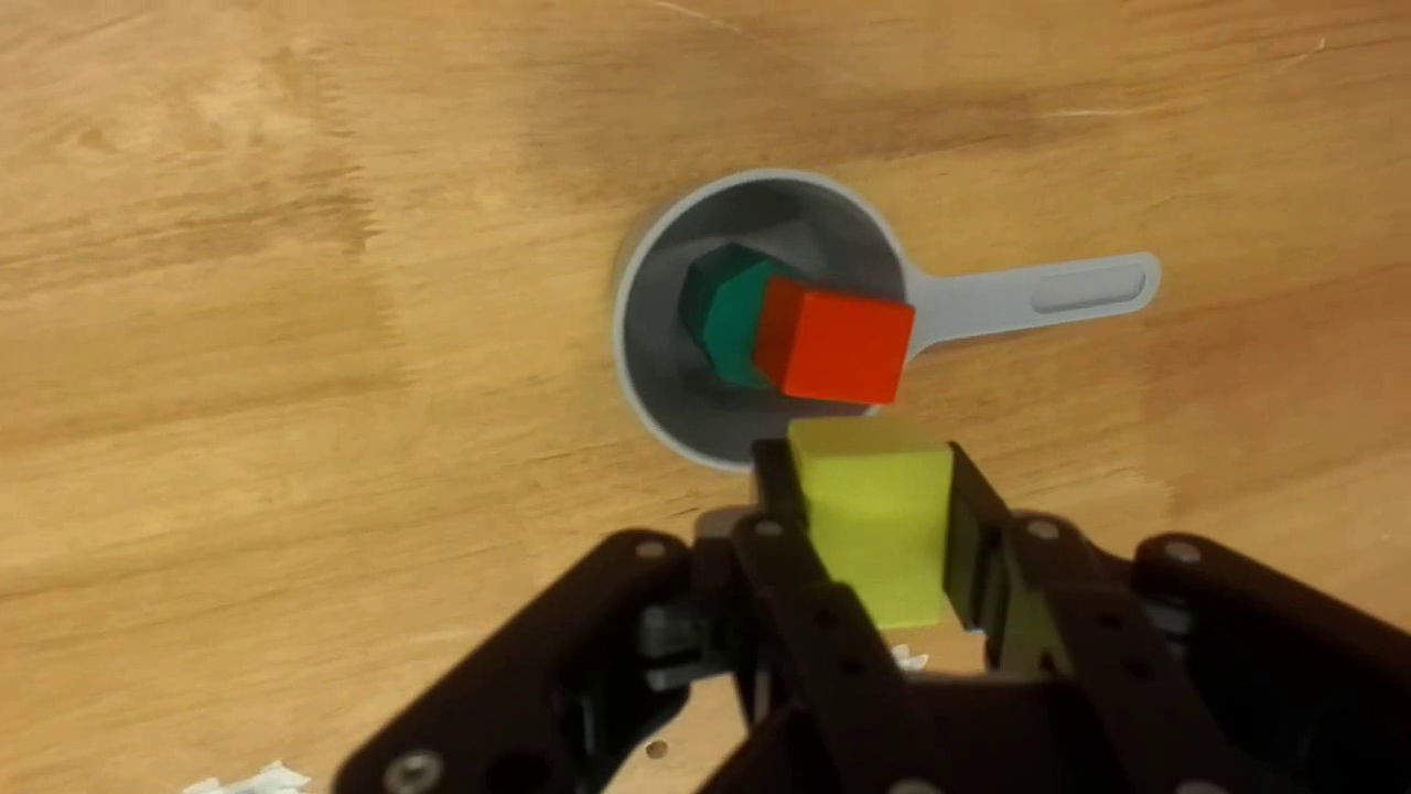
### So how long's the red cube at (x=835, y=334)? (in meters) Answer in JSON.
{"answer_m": 0.042}

